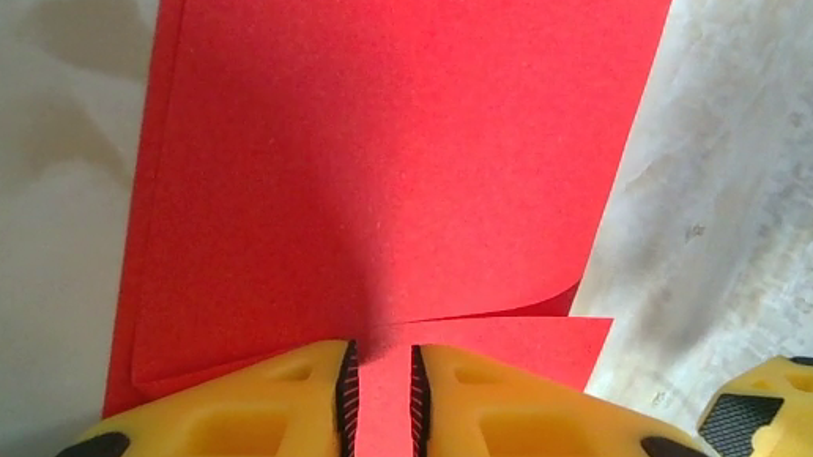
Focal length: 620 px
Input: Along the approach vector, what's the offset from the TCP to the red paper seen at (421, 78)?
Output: 12 millimetres.
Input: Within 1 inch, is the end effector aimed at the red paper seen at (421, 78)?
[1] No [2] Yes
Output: 1
